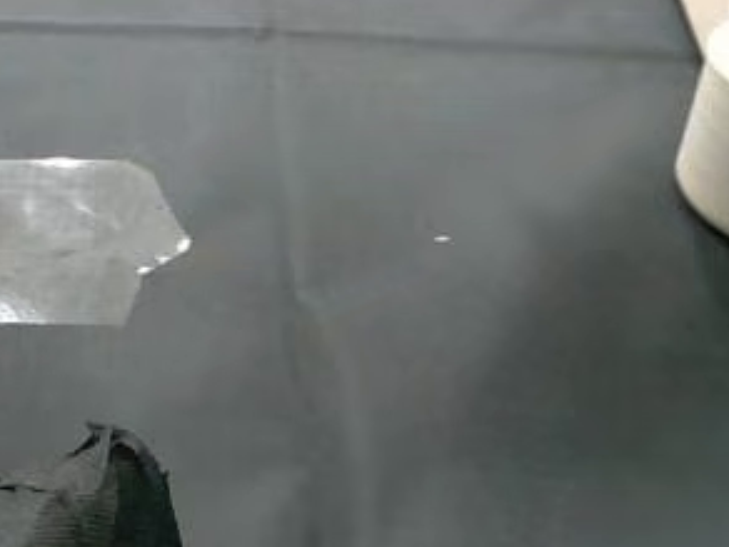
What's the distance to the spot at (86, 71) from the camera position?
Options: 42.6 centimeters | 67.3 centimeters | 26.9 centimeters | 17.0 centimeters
26.9 centimeters
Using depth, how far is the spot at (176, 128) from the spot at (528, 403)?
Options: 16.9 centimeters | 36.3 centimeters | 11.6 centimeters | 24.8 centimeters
11.6 centimeters
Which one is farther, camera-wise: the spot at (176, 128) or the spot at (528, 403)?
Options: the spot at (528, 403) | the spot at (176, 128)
the spot at (176, 128)
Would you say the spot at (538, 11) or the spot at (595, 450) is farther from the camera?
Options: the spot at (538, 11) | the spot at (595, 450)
the spot at (538, 11)
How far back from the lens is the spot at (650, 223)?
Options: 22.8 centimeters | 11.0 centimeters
22.8 centimeters
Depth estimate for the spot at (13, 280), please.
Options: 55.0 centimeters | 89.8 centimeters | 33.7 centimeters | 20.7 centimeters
20.7 centimeters
